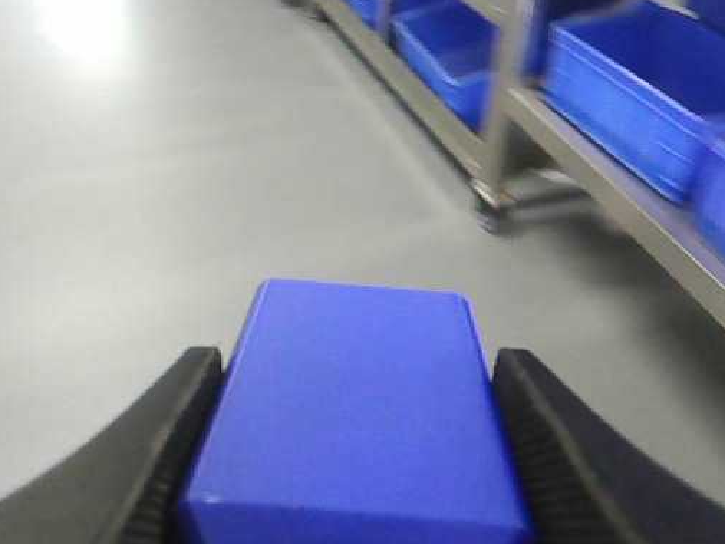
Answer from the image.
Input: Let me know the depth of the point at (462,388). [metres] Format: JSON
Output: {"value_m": 0.134}
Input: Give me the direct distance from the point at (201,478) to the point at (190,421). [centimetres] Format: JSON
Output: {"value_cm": 1.4}
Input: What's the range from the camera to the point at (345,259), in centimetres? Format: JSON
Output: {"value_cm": 165.7}
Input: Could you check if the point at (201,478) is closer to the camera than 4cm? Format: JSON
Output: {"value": false}
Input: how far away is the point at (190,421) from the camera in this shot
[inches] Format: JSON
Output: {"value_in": 4.3}
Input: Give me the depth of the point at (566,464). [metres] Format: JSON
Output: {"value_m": 0.088}
